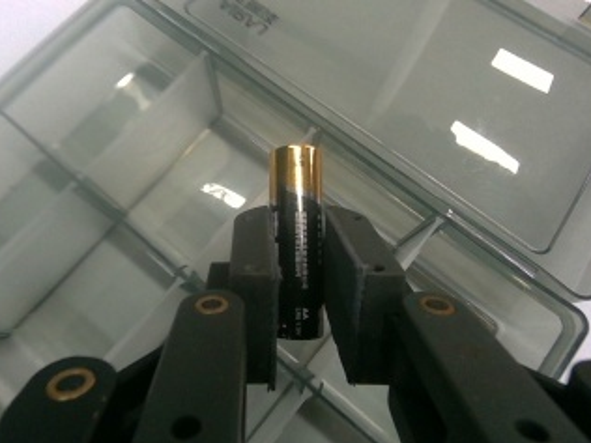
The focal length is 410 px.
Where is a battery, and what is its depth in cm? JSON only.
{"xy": [294, 165], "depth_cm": 9.7}
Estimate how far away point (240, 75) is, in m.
0.146
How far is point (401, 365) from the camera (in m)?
0.070
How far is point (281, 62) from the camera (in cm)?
17.9
